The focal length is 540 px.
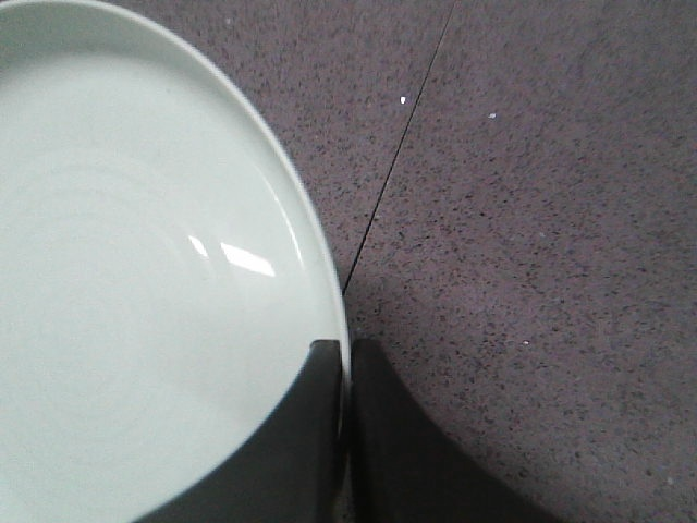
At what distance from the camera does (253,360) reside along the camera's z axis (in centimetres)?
14.0

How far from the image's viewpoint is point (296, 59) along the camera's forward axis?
38.2cm

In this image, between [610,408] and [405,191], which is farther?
[405,191]

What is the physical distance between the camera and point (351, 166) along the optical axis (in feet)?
1.088

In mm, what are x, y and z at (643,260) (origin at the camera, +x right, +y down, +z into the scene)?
(161, 8, 296)

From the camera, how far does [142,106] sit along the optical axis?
148 millimetres

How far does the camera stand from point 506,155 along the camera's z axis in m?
0.336

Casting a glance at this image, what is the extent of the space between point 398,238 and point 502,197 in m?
0.069

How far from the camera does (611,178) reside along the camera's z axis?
32.7cm

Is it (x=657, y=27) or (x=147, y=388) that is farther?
(x=657, y=27)

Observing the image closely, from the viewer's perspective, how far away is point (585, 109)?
1.175ft

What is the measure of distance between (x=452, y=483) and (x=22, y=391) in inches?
5.17

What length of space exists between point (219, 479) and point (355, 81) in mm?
337

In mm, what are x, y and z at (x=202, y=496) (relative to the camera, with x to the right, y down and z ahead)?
(-16, 28, 61)

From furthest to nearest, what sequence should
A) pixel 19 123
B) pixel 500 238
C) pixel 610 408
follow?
1. pixel 500 238
2. pixel 610 408
3. pixel 19 123

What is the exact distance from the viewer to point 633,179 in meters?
0.327

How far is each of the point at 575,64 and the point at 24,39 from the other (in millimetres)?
348
